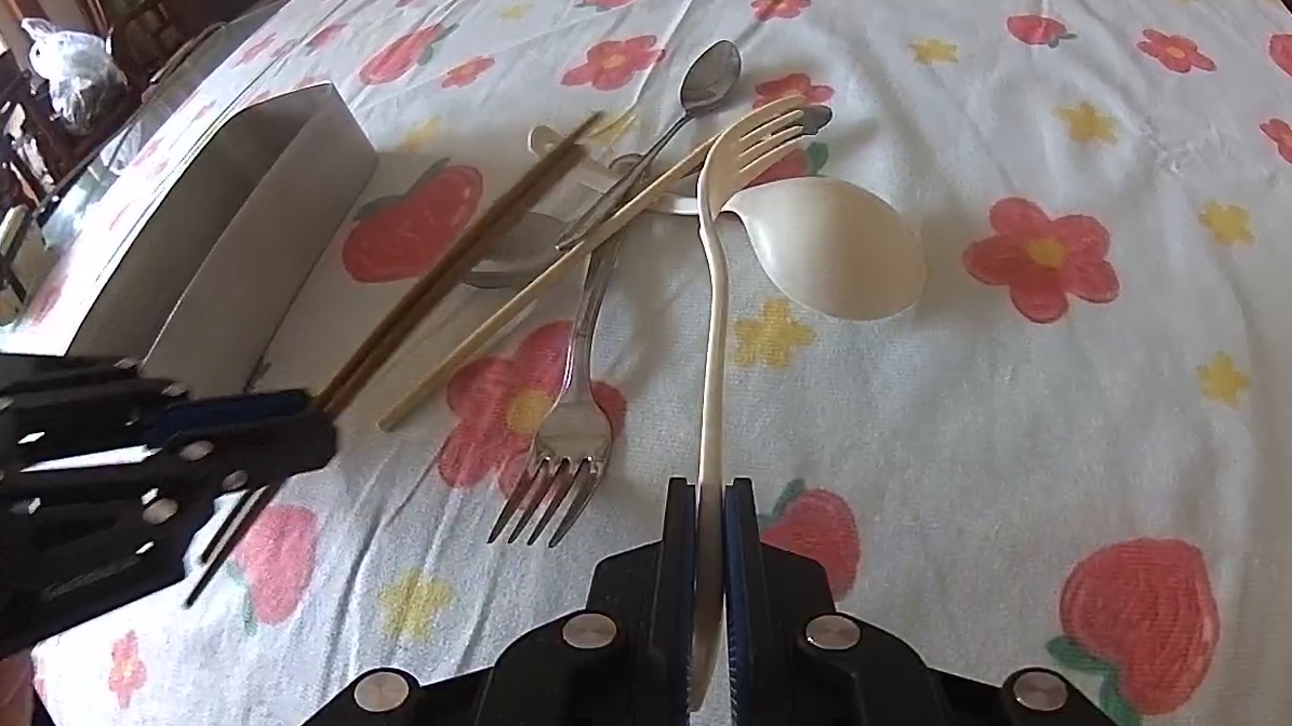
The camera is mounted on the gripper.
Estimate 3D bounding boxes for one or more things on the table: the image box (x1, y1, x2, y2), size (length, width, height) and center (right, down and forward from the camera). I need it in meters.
1. white plastic spoon: [723, 177, 927, 321]; [0.062, 0.041, 0.025]; [0.058, -0.034, 0.203] m

